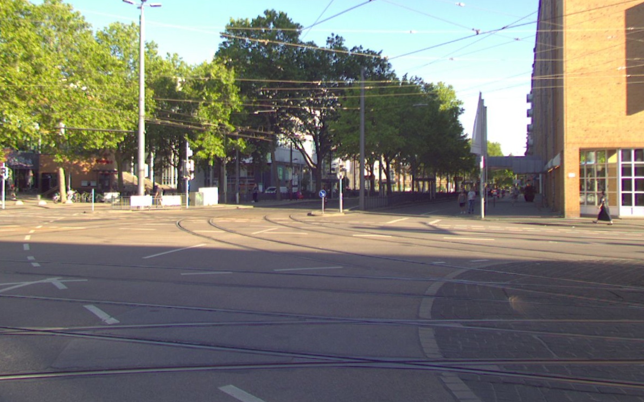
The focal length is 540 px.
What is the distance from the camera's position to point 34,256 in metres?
12.1

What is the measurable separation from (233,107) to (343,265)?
37.3 metres

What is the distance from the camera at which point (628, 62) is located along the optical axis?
1207 inches

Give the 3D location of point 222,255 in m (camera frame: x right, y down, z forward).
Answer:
(-2.32, 1.23, 12.46)

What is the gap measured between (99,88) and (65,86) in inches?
219

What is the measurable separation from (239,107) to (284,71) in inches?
540

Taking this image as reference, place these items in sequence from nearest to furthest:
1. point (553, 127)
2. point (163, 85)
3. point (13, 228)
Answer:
point (13, 228) < point (553, 127) < point (163, 85)

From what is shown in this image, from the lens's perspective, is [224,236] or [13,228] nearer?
[224,236]

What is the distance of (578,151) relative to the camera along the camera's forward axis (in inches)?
1230

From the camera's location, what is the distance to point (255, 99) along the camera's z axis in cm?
5852

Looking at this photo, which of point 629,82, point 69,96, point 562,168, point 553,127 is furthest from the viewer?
point 69,96

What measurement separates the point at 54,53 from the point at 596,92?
1834 inches

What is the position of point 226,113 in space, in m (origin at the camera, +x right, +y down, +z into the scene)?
(-8.09, -7.17, 44.79)

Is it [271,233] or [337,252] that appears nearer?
[337,252]

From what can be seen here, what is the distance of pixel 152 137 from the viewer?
60.0 meters

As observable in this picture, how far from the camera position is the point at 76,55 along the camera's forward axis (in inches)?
2041

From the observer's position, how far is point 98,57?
4965 cm

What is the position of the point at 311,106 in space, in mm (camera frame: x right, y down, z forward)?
(-1265, -10506, 61265)

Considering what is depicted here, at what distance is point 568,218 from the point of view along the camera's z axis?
31.4 m

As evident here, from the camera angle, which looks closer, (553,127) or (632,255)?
(632,255)

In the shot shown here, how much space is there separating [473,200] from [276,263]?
30.0m

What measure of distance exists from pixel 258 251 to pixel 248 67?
41.4m

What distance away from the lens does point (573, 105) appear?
1229 inches
